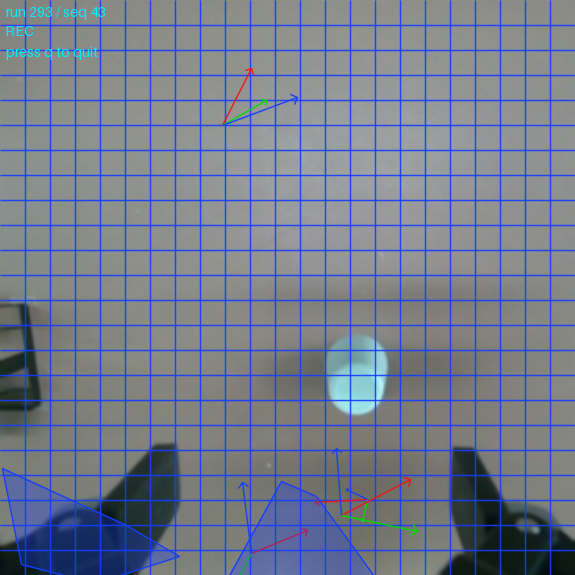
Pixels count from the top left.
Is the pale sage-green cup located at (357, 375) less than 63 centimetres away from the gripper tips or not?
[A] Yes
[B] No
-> [A]
